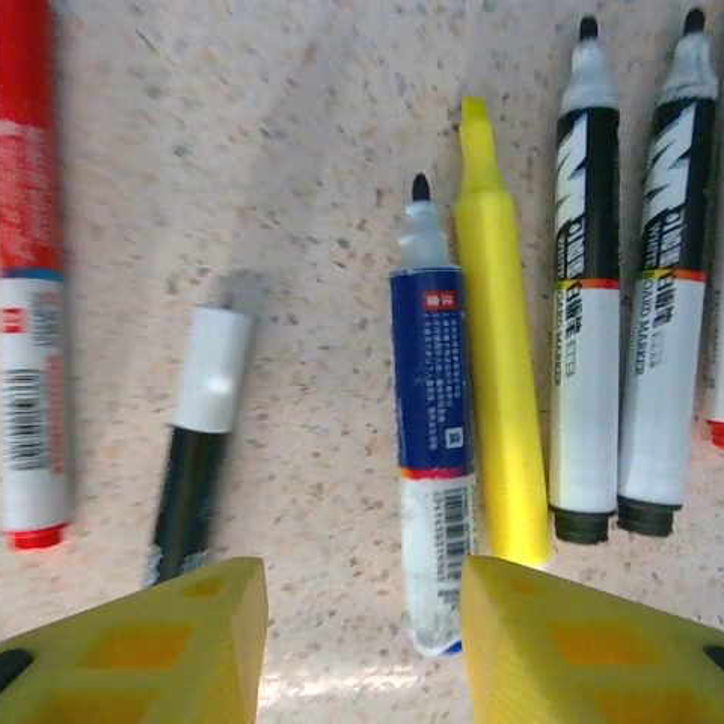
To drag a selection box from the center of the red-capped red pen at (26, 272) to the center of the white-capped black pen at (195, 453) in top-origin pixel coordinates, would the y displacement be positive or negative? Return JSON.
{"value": "positive"}
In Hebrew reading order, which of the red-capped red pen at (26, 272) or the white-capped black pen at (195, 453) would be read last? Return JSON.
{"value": "the red-capped red pen"}
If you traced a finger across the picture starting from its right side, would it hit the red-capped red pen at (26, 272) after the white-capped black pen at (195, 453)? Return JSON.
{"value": "yes"}
